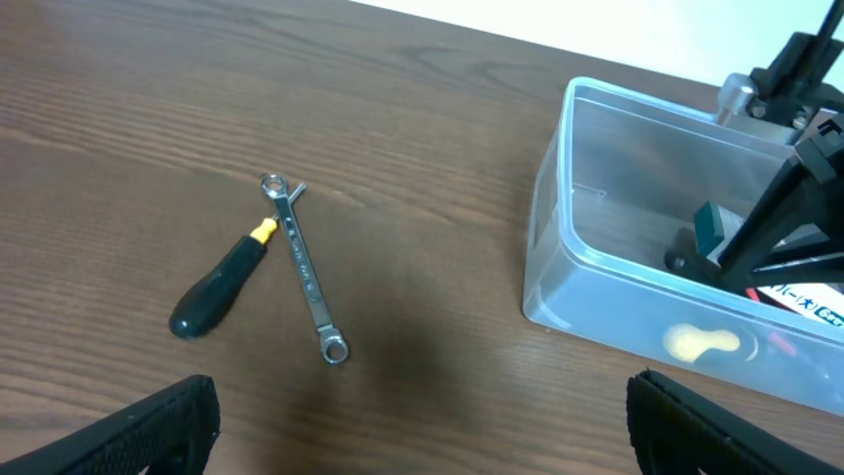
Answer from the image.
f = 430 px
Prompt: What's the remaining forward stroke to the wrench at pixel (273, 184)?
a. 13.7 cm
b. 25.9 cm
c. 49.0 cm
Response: b

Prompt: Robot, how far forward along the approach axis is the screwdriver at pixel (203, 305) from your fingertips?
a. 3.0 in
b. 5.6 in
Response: b

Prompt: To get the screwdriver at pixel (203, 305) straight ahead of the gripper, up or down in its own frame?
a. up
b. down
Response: b

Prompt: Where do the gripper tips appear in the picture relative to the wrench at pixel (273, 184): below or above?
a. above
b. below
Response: b

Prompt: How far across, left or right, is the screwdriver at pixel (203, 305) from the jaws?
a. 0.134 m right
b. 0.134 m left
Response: b

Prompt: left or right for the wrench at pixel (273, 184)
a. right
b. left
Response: b

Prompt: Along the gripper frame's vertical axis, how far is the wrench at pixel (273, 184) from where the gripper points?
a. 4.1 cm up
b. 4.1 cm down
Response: b

